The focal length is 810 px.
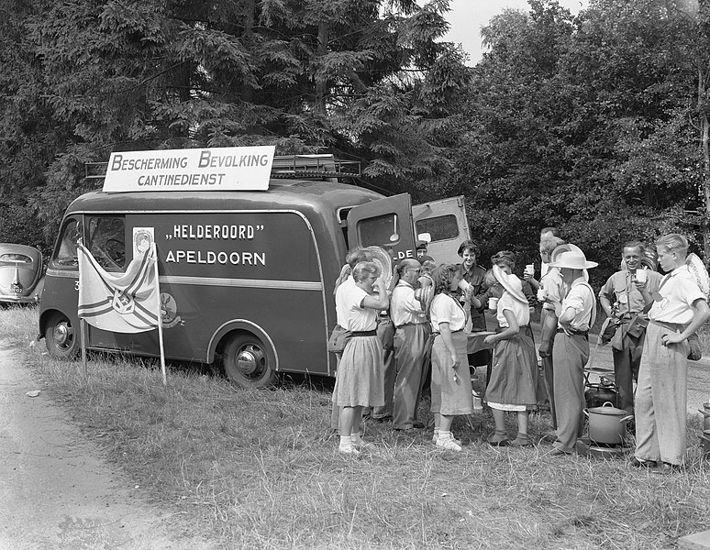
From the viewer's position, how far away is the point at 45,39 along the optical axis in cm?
1900

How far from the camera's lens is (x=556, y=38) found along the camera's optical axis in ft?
70.7

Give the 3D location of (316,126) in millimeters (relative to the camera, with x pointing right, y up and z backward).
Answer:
(-847, 3238, -17609)

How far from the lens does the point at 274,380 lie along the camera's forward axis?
9.51m

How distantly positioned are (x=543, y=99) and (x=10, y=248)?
1421 cm

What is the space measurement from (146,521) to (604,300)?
498 cm

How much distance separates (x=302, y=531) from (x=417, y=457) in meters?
1.82

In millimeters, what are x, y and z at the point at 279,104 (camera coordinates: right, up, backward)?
(-1737, 3906, -18609)

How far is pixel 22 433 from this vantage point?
768 cm

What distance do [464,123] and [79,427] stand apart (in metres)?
13.9

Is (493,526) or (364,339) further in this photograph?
(364,339)

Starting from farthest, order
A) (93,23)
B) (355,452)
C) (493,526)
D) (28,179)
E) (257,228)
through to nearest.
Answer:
(28,179)
(93,23)
(257,228)
(355,452)
(493,526)

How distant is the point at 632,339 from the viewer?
7.50 metres

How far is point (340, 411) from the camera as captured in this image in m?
6.86

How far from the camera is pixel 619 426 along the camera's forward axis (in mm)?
6402

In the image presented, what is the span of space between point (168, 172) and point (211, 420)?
12.6ft

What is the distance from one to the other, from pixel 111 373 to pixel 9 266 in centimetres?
1223

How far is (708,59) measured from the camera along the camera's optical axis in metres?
16.9

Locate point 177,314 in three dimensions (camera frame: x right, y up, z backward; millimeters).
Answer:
(-2220, -499, -10141)

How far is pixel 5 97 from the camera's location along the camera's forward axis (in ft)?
73.2

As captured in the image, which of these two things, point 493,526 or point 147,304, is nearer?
point 493,526

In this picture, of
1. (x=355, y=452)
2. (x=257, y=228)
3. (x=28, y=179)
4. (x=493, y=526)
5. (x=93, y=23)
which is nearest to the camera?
(x=493, y=526)

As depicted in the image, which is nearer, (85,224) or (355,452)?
(355,452)
